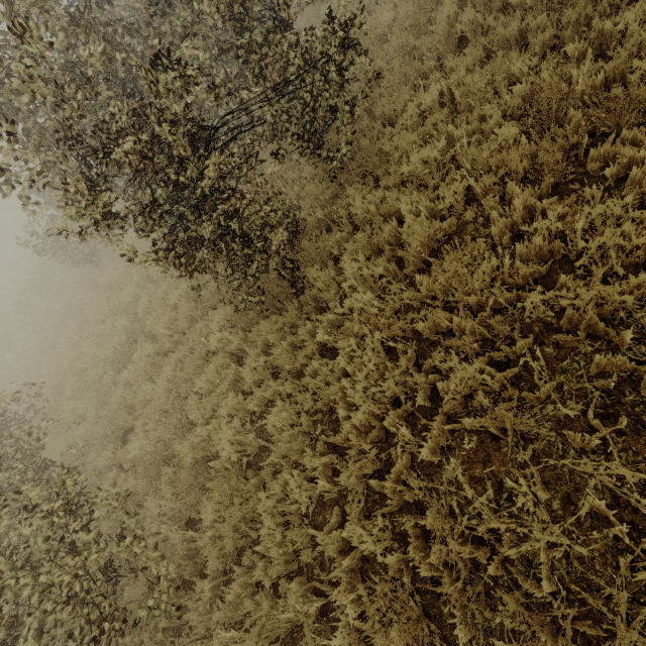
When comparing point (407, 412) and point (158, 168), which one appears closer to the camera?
point (158, 168)

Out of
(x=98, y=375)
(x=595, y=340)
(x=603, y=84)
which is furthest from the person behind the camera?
(x=98, y=375)

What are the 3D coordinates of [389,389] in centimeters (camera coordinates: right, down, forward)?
(74, 74, 359)

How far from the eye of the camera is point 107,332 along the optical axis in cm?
1053

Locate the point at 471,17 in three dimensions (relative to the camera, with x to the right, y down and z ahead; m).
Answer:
(2.36, -4.85, 5.13)

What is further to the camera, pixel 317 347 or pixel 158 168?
pixel 317 347

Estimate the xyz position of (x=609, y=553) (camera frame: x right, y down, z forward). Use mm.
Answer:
(2085, 1681, 2354)

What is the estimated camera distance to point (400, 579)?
3.03m

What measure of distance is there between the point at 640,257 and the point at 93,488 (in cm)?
936

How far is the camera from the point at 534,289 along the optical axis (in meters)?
3.39

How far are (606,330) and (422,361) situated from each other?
5.45ft

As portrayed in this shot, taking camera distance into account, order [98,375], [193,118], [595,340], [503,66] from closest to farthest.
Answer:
1. [595,340]
2. [193,118]
3. [503,66]
4. [98,375]

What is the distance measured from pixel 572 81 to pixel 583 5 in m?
1.30

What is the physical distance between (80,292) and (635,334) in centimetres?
1741

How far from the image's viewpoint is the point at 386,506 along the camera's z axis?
342 cm

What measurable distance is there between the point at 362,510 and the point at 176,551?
310cm

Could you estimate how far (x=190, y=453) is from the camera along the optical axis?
4.96 meters

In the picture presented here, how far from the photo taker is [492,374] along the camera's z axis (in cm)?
321

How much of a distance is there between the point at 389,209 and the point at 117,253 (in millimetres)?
13591

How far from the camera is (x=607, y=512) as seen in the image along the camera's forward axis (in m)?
2.31

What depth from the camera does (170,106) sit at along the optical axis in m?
3.22

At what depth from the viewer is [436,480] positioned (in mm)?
3229

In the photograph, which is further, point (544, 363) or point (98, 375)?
point (98, 375)
